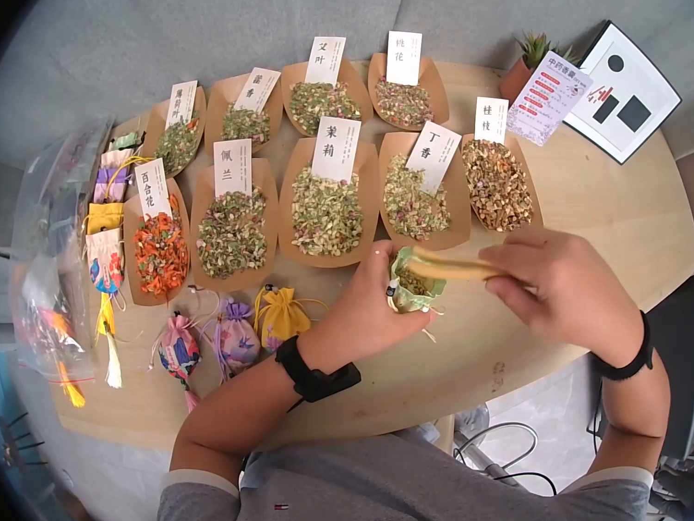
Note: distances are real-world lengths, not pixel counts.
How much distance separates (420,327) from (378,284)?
0.212 ft

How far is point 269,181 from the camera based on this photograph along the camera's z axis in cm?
35.2

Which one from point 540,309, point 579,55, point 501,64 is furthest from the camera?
point 501,64

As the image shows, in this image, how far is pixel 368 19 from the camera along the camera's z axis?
32.0 cm

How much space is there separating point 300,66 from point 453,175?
309mm

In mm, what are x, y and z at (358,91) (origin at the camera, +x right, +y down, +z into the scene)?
(10, -264, 388)

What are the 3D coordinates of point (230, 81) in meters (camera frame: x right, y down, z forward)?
(-0.207, -0.296, 0.381)

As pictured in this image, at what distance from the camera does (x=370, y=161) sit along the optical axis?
1.186 feet

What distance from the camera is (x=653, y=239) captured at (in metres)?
0.395

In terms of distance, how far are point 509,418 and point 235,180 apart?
1.432 m

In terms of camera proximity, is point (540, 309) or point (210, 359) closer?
point (540, 309)

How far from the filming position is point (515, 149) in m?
0.369

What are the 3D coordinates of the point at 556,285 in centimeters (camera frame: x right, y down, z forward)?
(13.7, 1.6, 14.9)

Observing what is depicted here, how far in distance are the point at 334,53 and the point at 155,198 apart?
1.175 ft

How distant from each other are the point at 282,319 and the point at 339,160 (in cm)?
21.6

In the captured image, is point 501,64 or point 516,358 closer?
point 516,358

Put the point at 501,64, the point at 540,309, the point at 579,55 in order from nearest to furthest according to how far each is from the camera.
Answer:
the point at 540,309 → the point at 579,55 → the point at 501,64

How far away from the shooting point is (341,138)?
13.96 inches

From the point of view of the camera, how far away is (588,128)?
402 mm

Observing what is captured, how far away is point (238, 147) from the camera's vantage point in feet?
1.119

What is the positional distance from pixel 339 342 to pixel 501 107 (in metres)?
0.401

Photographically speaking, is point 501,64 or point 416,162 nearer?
point 416,162

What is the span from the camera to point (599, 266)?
0.466 feet
